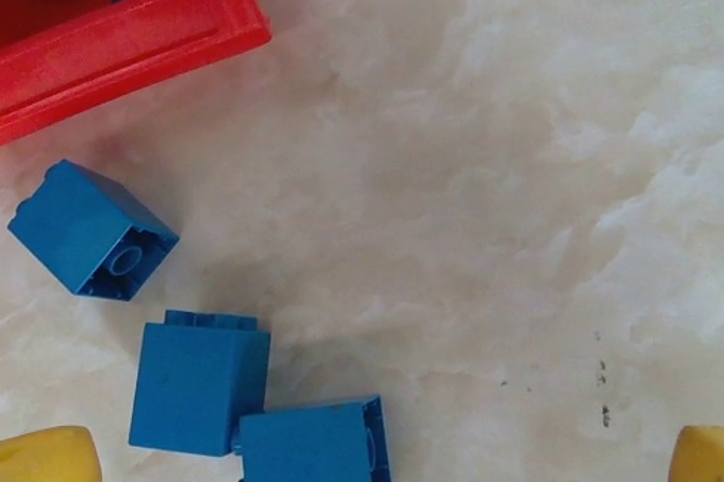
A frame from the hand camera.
### With x set to the blue brick @ (202, 364)'s center column, would img[:, :x] contain the blue lego @ (83, 226)'s center?
yes

### To get the blue brick @ (202, 364) sliding toward the blue lego @ (83, 226), which side of it do I hit, left or right, camera view?
right

